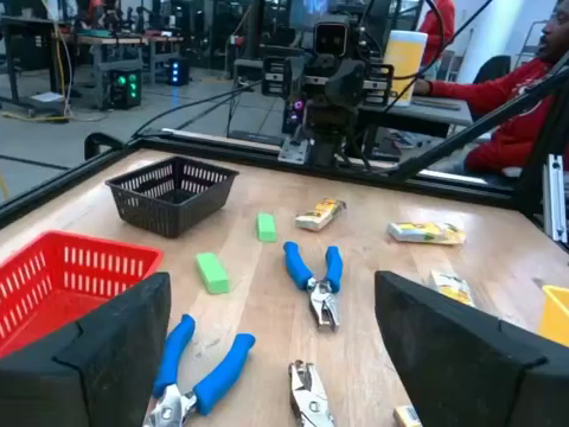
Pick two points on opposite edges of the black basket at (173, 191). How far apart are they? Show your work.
Real span ≈ 16.3 cm
Edges: (119, 216), (236, 175)
Apparent span = √((236 − 119)² + (216 − 175)²) = 124 px
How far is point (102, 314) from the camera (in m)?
0.08
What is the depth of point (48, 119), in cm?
397.6
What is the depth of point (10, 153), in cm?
305.4
